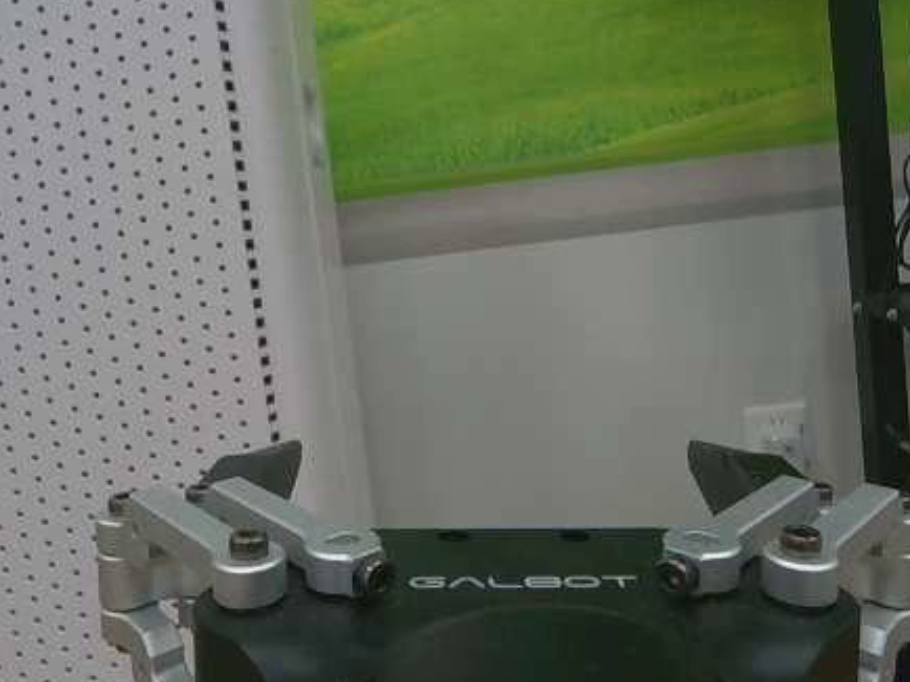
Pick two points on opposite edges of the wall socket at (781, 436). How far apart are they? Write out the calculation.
Real span ≈ 7.7 cm
Edges: (745, 436), (804, 436)
Span in the image = 804 - 745 = 59 px
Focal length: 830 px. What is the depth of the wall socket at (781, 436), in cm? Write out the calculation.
Depth = focal length × real span / span in the image = 830 × 7.7 / 59 = 108.3 cm
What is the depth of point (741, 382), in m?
1.119
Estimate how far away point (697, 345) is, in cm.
111.6
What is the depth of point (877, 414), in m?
0.982
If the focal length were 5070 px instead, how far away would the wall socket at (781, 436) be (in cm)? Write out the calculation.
Depth = focal length × real span / span in the image = 5070 × 7.7 / 59 = 661.7 cm
